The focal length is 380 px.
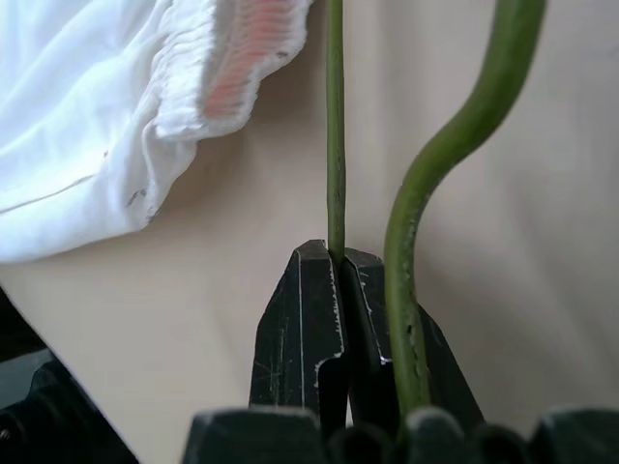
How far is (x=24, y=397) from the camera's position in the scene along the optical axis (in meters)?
0.36

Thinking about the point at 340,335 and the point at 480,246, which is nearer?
the point at 340,335

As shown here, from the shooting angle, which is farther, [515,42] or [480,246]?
[480,246]

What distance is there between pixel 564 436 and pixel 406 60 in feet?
0.35

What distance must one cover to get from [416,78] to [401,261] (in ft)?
0.26

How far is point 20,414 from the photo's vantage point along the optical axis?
329 mm

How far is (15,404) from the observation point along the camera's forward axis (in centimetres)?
34.4

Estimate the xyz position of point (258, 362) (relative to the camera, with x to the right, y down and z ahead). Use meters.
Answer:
(-0.008, 0.022, 0.063)

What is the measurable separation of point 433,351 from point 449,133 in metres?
0.03

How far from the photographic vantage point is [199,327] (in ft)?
0.59

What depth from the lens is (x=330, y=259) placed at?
7.6 centimetres

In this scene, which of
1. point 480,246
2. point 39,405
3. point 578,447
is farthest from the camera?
point 39,405

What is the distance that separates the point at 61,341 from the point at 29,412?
0.15 metres

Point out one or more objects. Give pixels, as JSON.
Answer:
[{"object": "wire hanger", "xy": [335, 135]}]

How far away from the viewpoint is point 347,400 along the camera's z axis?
0.203 ft

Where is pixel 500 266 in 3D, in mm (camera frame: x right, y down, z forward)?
(56, 11, 110)

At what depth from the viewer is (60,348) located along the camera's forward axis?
24.8cm

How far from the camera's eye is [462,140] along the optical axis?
5.8cm
